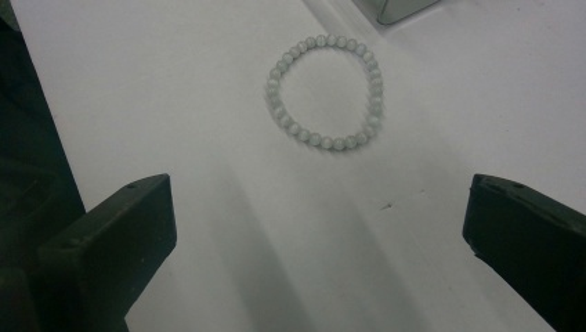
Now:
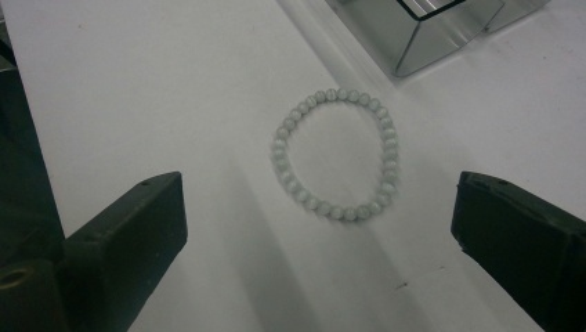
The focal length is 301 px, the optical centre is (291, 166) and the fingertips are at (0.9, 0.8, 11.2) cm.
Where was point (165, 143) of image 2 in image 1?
[164, 85]
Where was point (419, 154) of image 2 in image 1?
[402, 93]
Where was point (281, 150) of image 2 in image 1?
[274, 89]
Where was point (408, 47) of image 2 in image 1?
out of view
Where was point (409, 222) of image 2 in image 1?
[393, 151]
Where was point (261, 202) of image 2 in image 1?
[256, 136]
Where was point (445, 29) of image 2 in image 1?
out of view
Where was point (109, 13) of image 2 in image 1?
out of view
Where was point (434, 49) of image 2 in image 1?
out of view
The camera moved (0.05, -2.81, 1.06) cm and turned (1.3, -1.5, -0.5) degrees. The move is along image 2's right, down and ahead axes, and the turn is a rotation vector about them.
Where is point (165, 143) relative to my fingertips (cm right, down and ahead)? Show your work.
In image 1: (164, 85)
Lens distortion: small
Without the rotation = (164, 85) rotated by (-1.3, 1.5, 0.5) degrees = (175, 92)
Shift in y = 92 - 143 = -51 px
Pixels from centre = 92 - 166 = -74 px
Depth = (focal length × move down - pixels from centre × move ahead) / shift = (301 × (-2.81) - (-74) × 1.06) / (-51) = (-845.81 - (-78.44)) / (-51) = -767.37 / (-51) = 15.0 cm
Right of the camera = (x - centre x) × depth / focal length = (165 - 291) × 15.0 / 301 = -6.3 cm
Down from the camera = (y - centre y) × depth / focal length = (143 - 166) × 15.0 / 301 = -1.1 cm
Offset = (right, down, depth) - fingertips = (-6.3, -1.1, 15.0) - (0.9, 0.8, 11.2) = (-7.2, -1.9, 3.8) cm
Is that point where the fingertips would close? no
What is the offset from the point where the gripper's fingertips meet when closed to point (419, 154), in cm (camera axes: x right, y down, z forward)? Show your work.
In image 1: (402, 93)
Lens distortion: small
Without the rotation = (402, 93) rotated by (-1.3, 1.5, 0.5) degrees = (411, 101)
Shift in y = 101 - 154 = -53 px
Pixels from centre = 101 - 166 = -65 px
Depth = (focal length × move down - pixels from centre × move ahead) / shift = (301 × (-2.81) - (-65) × 1.06) / (-53) = (-845.81 - (-68.9)) / (-53) = -776.91 / (-53) = 14.7 cm
Right of the camera = (x - centre x) × depth / focal length = (419 - 291) × 14.7 / 301 = 6.3 cm
Down from the camera = (y - centre y) × depth / focal length = (154 - 166) × 14.7 / 301 = -0.6 cm
Offset = (right, down, depth) - fingertips = (6.3, -0.6, 14.7) - (0.9, 0.8, 11.2) = (5.4, -1.4, 3.5) cm
Is that point where the fingertips would close? no
